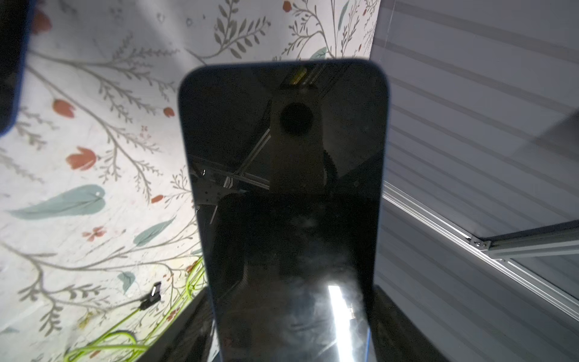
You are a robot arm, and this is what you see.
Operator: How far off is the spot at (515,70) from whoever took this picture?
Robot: Maybe 26.9 cm.
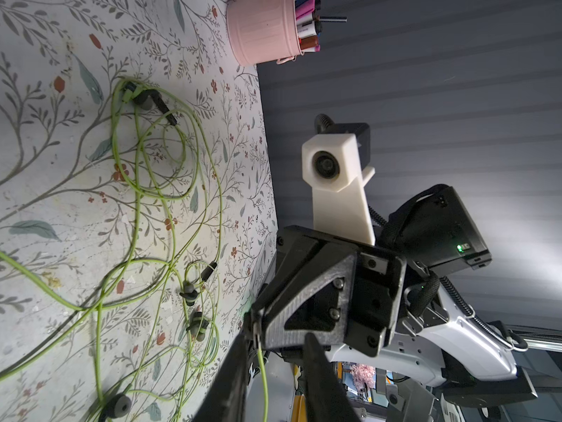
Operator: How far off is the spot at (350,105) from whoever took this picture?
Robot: Maybe 55.9 cm.
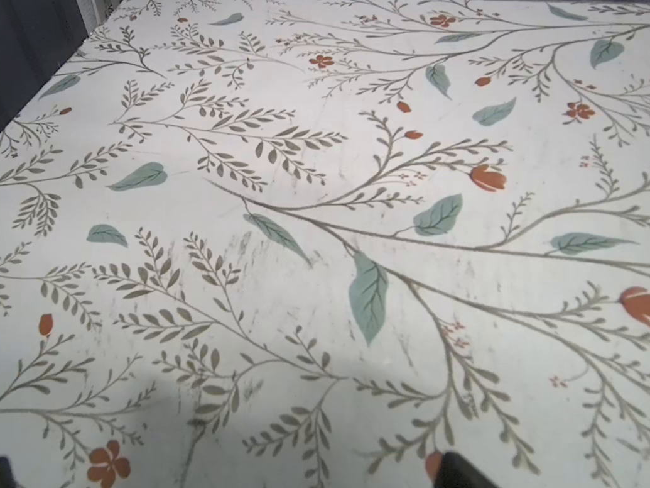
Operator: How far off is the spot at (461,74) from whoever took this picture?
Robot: Maybe 28.5 cm.
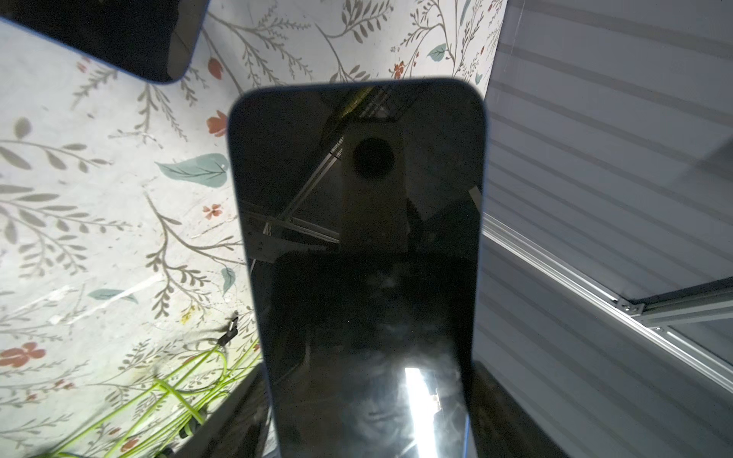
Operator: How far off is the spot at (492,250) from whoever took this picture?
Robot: Maybe 70.1 cm.
